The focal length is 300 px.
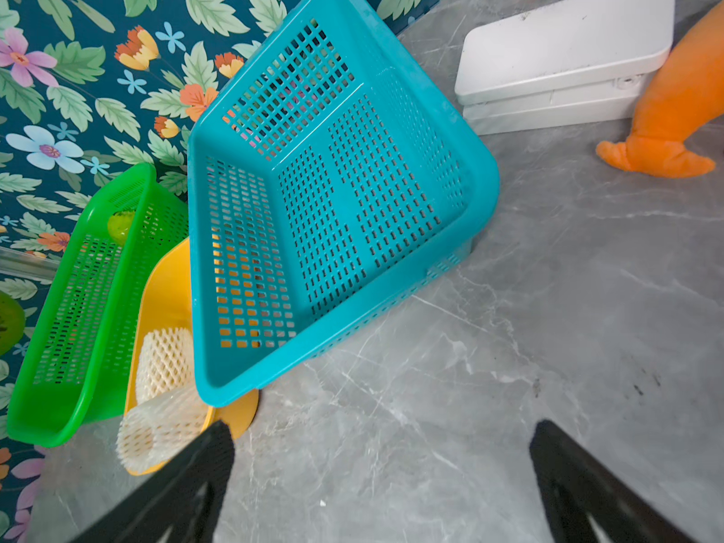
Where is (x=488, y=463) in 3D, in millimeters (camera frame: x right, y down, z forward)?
(91, 127, 216)

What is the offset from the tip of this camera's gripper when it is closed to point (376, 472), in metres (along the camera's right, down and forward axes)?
(0.008, 0.108, 0.162)

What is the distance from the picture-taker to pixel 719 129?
19.6 cm

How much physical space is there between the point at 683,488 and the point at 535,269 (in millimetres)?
140

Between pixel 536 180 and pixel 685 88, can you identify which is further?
pixel 536 180

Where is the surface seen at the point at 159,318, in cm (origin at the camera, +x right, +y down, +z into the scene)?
(-27.5, 5.9, 42.6)

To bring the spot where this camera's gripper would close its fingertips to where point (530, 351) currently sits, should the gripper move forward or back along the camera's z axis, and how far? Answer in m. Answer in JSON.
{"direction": "forward", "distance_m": 0.124}

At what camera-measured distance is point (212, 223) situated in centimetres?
33.1

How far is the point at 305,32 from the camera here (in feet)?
1.12

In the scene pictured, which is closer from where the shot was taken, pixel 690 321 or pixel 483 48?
pixel 690 321

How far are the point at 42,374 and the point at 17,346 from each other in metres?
0.28

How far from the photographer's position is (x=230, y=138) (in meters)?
0.41

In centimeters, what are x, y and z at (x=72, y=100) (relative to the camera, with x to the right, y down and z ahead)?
(-40.8, -22.5, 44.0)

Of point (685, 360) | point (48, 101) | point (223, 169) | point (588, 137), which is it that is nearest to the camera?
point (685, 360)

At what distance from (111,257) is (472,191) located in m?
0.69

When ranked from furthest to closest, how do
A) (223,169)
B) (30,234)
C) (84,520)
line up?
(30,234), (84,520), (223,169)

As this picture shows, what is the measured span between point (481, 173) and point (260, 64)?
319 mm

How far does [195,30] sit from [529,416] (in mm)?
531

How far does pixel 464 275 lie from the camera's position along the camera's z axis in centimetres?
26.3

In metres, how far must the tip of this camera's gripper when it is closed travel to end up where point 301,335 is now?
0.12

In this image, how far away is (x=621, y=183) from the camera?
0.714 ft

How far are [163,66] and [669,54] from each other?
53.7cm

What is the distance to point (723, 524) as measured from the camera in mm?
153

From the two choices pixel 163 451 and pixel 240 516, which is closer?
pixel 163 451

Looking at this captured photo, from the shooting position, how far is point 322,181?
15.36 inches

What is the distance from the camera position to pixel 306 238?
38.3cm

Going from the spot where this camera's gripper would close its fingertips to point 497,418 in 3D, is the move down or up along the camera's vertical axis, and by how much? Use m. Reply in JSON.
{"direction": "down", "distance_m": 0.051}
